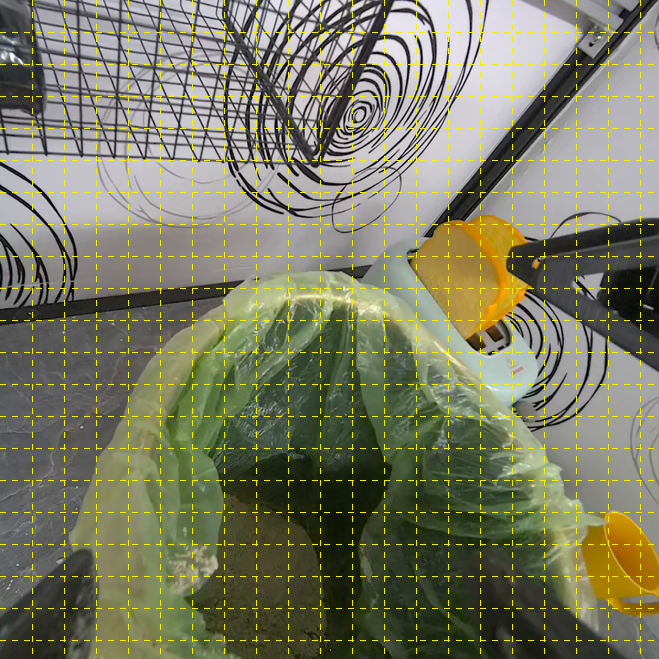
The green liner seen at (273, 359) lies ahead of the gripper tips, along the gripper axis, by 14 cm.
